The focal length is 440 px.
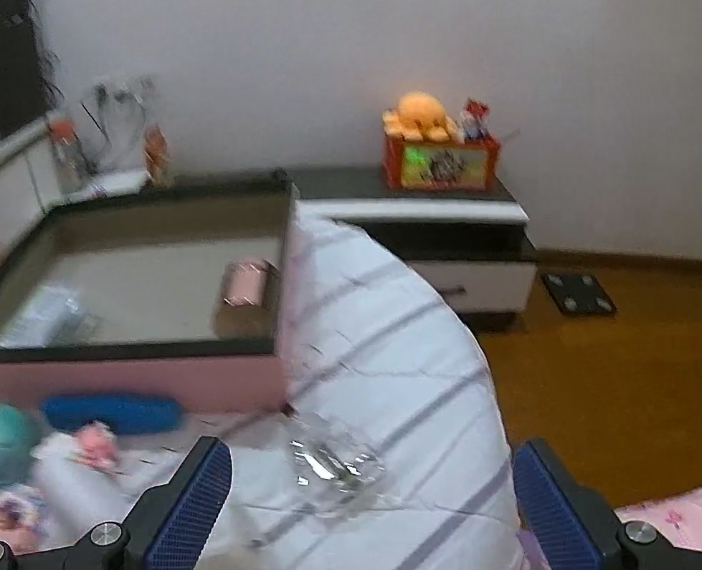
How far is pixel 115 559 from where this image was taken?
0.062m

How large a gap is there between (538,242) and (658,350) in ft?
2.094

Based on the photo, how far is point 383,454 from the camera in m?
0.234

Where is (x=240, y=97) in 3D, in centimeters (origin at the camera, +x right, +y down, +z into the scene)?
(-35.0, -59.9, 128.6)

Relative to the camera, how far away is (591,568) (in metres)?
0.059

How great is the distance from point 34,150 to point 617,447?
6.255 ft

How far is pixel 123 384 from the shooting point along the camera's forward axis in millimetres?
241

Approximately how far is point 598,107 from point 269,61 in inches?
44.52

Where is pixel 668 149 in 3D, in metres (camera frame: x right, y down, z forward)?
(1.270, -0.592, 1.397)

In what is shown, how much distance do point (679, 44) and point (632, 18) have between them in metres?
0.251

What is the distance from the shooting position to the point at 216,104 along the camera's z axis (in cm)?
129.0

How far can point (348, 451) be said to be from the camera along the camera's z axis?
0.772ft

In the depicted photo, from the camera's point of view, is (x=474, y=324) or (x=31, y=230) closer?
(x=31, y=230)

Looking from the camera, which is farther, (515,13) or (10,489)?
(515,13)

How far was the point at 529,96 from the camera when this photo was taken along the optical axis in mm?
1314

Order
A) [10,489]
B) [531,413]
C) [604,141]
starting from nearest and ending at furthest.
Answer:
[10,489] < [531,413] < [604,141]

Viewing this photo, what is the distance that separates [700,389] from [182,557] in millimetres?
1636

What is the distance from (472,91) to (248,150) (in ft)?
2.469

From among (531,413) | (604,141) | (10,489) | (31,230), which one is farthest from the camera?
(604,141)

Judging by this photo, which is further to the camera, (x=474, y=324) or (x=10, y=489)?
(x=474, y=324)

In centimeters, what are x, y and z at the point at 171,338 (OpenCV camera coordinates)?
(-13.4, 3.7, 31.0)

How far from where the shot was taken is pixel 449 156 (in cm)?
122.1

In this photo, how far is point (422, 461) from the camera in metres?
0.228
